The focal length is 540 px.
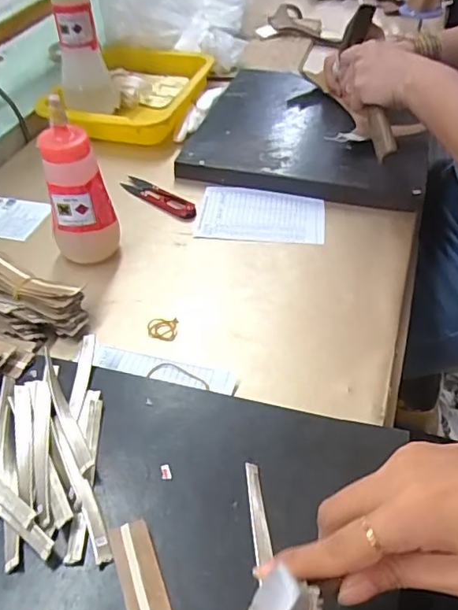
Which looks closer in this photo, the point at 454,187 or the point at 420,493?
the point at 420,493

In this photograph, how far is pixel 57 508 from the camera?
1.087 ft

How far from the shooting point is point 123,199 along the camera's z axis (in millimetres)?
654

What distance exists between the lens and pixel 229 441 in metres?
0.380

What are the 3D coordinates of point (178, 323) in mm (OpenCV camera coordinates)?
(-47, 19, 497)

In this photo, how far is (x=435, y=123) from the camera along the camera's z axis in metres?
0.519

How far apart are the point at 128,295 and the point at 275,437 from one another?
225mm

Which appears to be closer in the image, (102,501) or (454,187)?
(102,501)

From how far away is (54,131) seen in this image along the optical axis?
1.609 feet

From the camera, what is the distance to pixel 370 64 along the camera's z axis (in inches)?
23.91

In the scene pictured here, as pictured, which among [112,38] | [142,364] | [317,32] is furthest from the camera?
[317,32]

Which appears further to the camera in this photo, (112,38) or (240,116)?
(112,38)

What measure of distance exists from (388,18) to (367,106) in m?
0.587

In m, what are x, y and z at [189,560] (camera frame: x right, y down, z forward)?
(-0.024, 0.159, 0.317)

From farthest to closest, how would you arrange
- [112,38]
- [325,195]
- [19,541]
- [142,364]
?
[112,38], [325,195], [142,364], [19,541]

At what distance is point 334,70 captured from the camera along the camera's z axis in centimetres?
72.7

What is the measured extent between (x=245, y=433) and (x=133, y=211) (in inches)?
13.71

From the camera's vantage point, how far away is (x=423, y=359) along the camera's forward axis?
69.7cm

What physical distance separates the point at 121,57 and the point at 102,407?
0.723 metres

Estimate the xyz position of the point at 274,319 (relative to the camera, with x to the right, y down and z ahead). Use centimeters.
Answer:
(4.3, 1.5, 50.1)

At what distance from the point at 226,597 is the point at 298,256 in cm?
36.5

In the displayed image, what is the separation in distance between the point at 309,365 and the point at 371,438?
0.097 metres

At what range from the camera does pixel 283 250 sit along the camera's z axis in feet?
1.885
